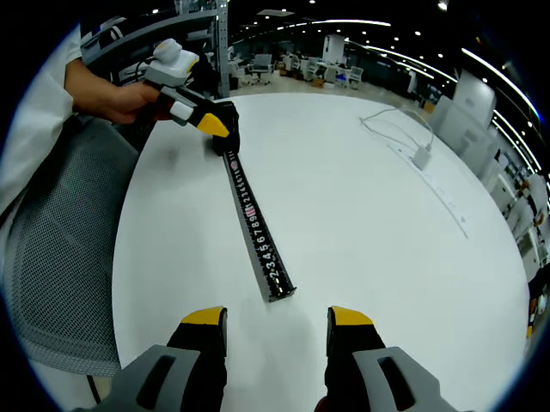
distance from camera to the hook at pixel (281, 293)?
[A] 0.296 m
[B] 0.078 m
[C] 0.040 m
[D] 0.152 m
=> D
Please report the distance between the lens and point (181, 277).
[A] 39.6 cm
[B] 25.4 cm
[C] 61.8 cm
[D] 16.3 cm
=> D
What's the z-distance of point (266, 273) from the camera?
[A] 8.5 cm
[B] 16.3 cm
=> B
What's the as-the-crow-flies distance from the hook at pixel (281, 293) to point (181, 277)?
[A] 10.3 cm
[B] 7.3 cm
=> A
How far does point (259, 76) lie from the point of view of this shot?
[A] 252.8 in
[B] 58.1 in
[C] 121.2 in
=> C
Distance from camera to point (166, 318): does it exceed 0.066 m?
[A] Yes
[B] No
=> A
